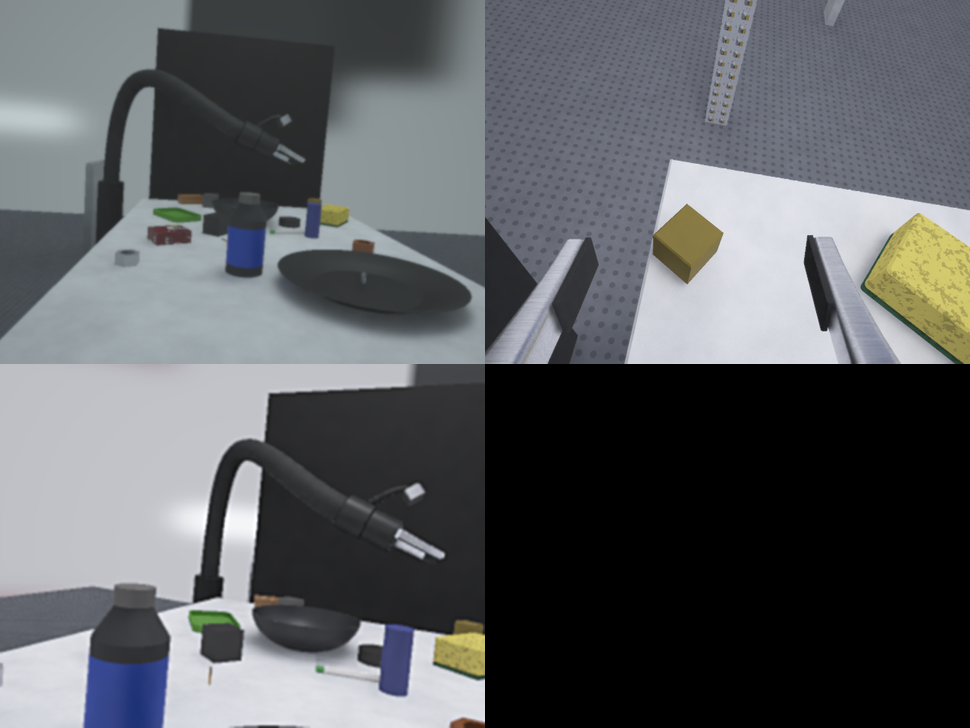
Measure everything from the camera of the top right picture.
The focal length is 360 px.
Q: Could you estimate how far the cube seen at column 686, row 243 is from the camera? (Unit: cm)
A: 23.5cm
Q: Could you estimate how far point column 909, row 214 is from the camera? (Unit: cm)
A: 32.6cm
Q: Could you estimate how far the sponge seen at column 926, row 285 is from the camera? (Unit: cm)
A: 24.1cm
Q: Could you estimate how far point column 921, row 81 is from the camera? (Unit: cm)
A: 209.5cm
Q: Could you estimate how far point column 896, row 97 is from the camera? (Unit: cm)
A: 196.4cm
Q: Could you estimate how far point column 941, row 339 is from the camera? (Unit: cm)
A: 24.8cm
